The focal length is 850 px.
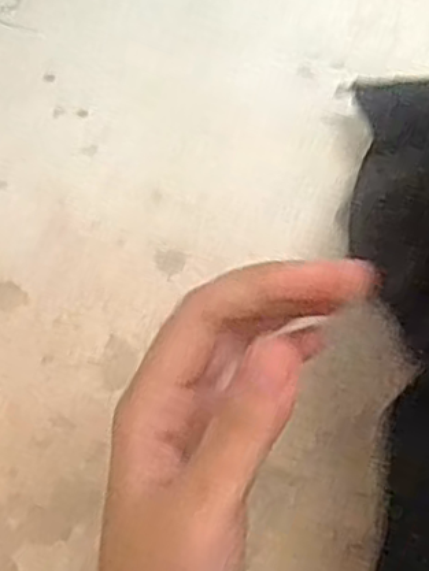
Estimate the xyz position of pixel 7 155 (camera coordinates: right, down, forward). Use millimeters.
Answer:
(-157, -98, 629)

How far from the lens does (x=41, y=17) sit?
75.6cm

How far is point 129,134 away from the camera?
0.640 m

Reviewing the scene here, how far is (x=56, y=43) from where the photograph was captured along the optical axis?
28.50 inches

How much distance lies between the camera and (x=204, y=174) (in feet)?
2.020

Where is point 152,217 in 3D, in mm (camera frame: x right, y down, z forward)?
(-44, -48, 588)

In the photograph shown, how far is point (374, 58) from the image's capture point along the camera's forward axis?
718mm

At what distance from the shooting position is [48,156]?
0.627 meters

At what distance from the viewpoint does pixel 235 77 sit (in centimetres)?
68.8

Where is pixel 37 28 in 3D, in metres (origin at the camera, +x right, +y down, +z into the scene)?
(-0.158, -0.231, 0.744)

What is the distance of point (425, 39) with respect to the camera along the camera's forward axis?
0.737m

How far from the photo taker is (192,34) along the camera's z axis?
0.726 m
